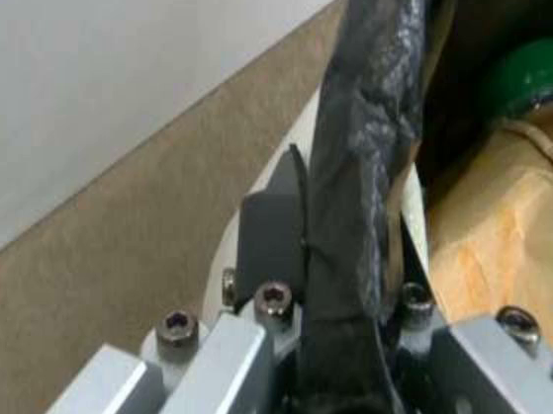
What depth does the camera see the green-capped bottle located at (531, 78) at? Report lengths in m.
0.204
Pick the farther one: the point at (0, 307) or the point at (209, 184).
point at (209, 184)
From the camera, how far is the point at (339, 320)? Report lengths in m.
0.082
What depth does the camera see the point at (74, 270) at? Report lengths in m.
0.466
For this image, determine the depth of the point at (48, 216). Report lengths in m.
0.472
Give me the direct distance from the green-capped bottle located at (531, 78) to the point at (74, 270). Report lengths in m.
0.409
